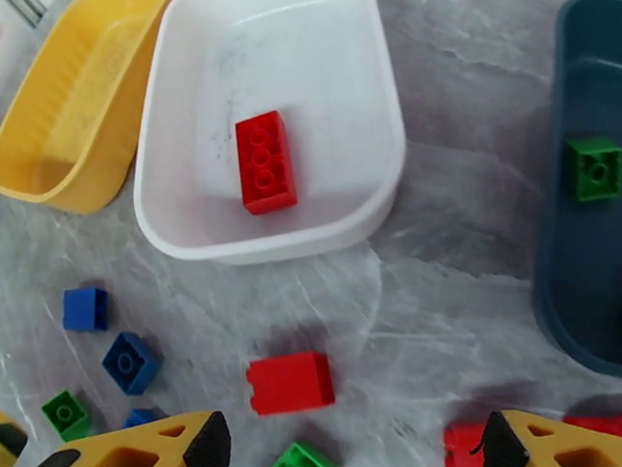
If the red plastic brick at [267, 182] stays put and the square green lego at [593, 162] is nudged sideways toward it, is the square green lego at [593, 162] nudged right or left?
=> left
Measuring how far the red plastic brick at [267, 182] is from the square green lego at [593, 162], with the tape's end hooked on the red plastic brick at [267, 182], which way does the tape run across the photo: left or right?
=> right
